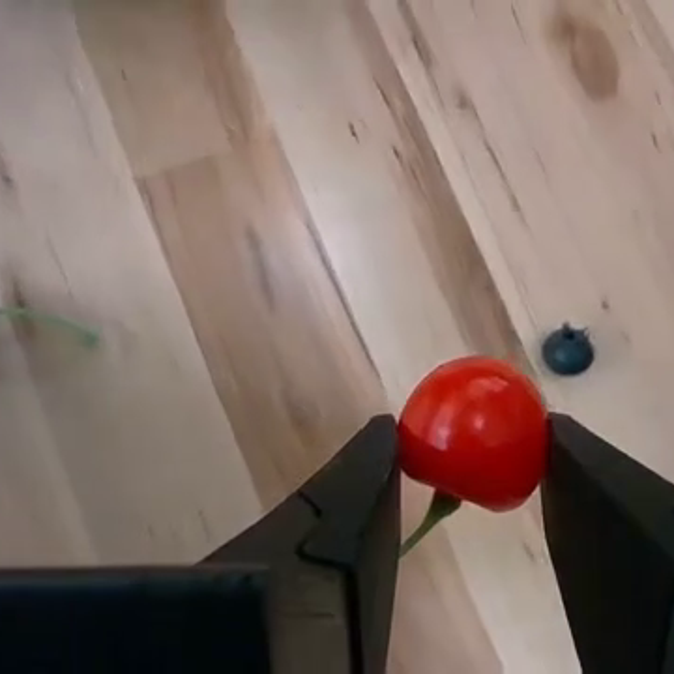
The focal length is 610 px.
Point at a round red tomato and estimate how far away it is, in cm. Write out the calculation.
Position in the image: (472, 431)
Edges: (455, 497), (500, 362)
Size in the image = √((500 - 455)² + (497 - 362)²) = 142 px
True size ≈ 2.4 cm
Depth = focal length × true size / size in the image = 610 × 2.4 / 142 = 10.3 cm
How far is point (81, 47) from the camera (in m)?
0.18
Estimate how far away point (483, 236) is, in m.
0.19
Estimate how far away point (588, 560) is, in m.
0.08
